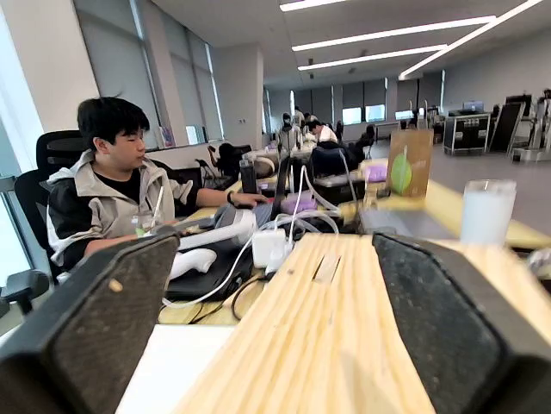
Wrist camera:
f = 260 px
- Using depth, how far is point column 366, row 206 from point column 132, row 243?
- Roughly 1107 mm.
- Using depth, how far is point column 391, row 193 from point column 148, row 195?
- Roughly 1082 mm.
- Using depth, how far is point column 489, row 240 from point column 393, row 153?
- Roughly 758 mm.
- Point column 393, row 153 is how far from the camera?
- Roughly 1211 mm.
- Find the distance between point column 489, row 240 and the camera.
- Roughly 549 mm.
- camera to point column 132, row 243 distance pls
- Roughly 75 mm.
